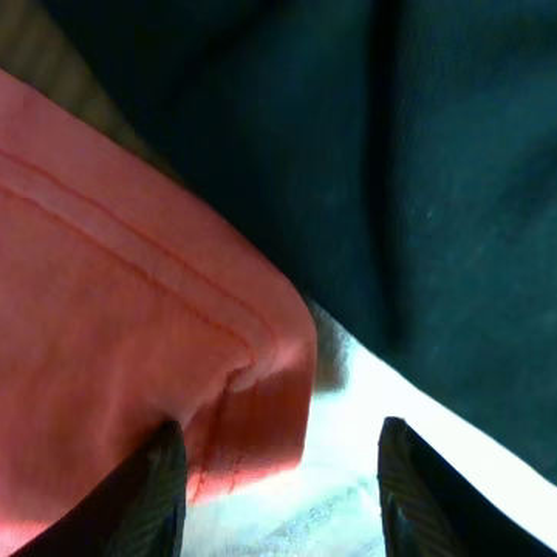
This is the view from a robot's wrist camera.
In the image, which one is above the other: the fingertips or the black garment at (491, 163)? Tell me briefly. In the image, the black garment at (491, 163) is above the fingertips.
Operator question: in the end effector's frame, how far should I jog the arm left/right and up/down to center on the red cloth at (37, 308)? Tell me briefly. Go 4.6 centimeters to the left and 2.6 centimeters up.
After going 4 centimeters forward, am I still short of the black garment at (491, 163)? no
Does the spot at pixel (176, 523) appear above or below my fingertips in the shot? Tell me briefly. In the shot, the spot at pixel (176, 523) is below the fingertips.
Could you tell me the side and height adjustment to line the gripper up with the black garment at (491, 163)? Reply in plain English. 3.9 centimeters to the right and 5.2 centimeters up, then it's aligned.
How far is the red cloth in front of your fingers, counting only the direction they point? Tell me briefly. 1.2 centimeters ahead.
